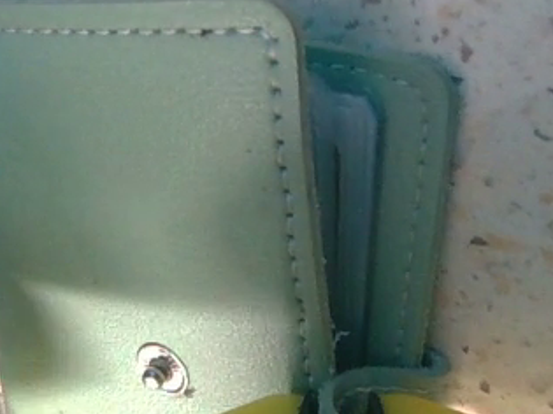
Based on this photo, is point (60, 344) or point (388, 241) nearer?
point (388, 241)

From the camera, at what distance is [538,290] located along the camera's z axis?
0.09 metres

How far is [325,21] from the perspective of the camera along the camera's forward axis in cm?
8.7

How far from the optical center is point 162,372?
4.04 inches

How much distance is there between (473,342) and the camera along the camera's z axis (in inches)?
3.68

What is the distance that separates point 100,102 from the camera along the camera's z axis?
0.09 metres

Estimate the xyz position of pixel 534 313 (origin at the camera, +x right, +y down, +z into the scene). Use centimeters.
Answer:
(3.3, 1.4, 8.6)

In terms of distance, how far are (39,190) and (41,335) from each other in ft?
0.09

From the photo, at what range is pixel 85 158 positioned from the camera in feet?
0.31

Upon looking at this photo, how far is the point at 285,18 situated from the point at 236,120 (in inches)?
0.53

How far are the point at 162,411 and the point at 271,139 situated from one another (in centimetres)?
5.1

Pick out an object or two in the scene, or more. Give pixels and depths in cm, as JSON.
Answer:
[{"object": "holder", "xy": [120, 218], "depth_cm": 9.5}]

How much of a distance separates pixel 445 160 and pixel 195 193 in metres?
0.03

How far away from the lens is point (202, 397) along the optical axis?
0.10 metres

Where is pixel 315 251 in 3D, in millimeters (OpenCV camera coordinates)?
(5, 5, 83)

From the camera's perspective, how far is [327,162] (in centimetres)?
9.0

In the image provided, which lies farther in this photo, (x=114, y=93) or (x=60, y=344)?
(x=60, y=344)
